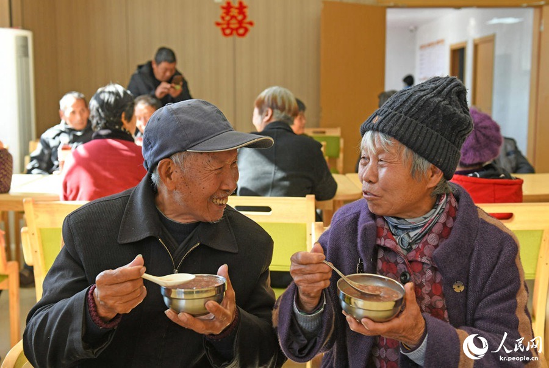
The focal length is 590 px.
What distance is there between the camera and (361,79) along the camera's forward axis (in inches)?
280

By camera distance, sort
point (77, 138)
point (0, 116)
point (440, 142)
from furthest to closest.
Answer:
1. point (0, 116)
2. point (77, 138)
3. point (440, 142)

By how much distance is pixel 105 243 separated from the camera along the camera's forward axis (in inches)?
54.1

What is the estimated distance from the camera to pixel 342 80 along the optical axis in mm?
7074

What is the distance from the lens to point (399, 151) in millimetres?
1377

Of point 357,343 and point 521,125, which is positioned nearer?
point 357,343

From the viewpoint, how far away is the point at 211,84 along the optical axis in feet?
24.3

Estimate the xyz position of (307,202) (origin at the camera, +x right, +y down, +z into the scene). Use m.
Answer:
(0.11, 0.06, 2.03)

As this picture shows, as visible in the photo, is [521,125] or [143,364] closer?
[143,364]

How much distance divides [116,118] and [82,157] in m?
0.34

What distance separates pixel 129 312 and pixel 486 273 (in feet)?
2.67

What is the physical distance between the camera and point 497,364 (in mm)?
1262

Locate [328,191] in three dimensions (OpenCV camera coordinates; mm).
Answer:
(293, 40, 3223)

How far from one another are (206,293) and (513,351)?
68 cm

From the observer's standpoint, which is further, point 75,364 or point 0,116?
point 0,116

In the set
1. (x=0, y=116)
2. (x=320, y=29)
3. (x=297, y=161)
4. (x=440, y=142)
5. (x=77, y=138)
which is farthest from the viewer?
(x=320, y=29)

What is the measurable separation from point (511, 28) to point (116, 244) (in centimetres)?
795

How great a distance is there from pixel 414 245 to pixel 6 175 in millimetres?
2559

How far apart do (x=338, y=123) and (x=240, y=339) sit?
5975 mm

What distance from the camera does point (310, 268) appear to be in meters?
1.23

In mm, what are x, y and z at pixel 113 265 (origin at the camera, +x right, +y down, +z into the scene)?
(-373, 189, 1371)

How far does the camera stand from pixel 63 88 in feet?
23.9

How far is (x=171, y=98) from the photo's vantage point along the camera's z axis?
19.0ft
